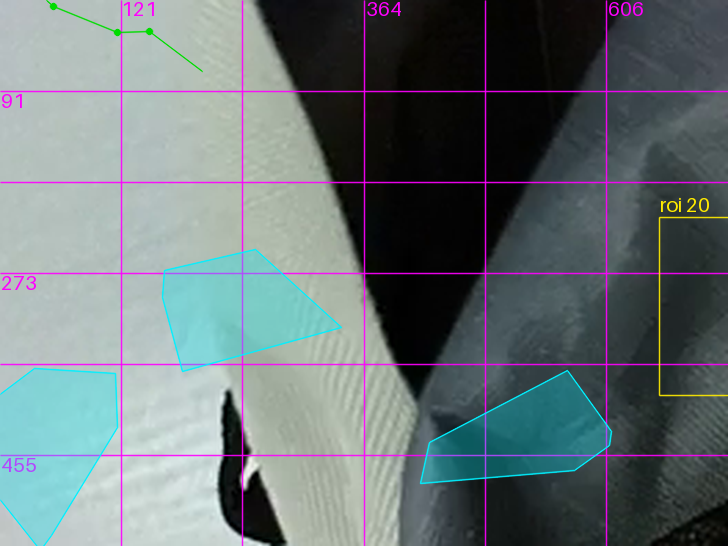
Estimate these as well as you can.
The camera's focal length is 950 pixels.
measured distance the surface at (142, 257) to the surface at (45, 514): 0.08 m
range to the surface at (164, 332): 0.23 m
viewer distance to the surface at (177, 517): 0.23 m
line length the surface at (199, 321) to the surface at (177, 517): 0.05 m
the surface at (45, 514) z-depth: 0.24 m
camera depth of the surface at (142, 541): 0.23 m
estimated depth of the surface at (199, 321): 0.23 m
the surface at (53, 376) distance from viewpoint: 0.24 m
